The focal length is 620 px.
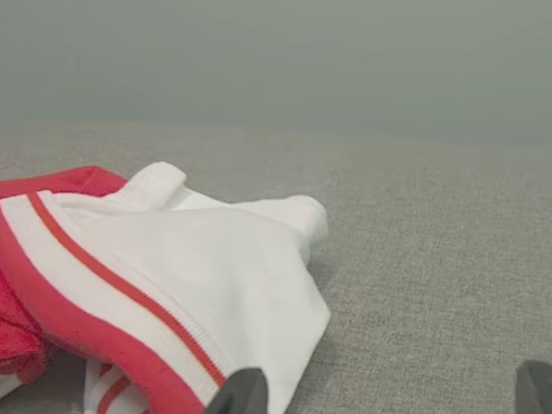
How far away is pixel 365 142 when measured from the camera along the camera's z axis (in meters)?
0.405

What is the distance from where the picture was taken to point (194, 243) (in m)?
0.216

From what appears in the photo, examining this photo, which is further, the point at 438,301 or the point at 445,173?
the point at 445,173

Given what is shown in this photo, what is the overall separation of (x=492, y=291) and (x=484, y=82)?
482 mm

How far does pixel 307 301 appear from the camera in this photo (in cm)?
20.9

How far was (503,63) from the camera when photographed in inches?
25.75

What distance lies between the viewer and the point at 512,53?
64.6 cm

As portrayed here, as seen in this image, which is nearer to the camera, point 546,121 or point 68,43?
point 546,121

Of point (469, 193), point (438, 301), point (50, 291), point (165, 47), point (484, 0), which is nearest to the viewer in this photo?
point (50, 291)

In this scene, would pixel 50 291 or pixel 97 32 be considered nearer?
pixel 50 291

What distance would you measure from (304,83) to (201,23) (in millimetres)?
128

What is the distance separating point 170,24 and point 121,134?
1.184 ft

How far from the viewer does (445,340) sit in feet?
0.704

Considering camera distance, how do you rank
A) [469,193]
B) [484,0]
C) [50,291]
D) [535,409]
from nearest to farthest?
1. [535,409]
2. [50,291]
3. [469,193]
4. [484,0]

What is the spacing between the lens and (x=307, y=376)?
0.207 meters

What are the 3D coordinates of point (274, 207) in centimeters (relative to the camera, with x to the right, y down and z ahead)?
(0.0, 0.0, 24.7)

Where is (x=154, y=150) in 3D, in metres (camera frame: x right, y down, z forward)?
(-0.073, -0.032, 0.410)

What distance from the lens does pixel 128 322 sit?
180 mm

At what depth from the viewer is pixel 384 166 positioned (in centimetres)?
36.3

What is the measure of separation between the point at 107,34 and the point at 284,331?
677 mm

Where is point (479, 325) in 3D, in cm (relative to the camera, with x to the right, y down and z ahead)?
(7.5, 4.3, 22.0)

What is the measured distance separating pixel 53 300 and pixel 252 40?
0.593 m

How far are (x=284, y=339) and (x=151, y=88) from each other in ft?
2.182
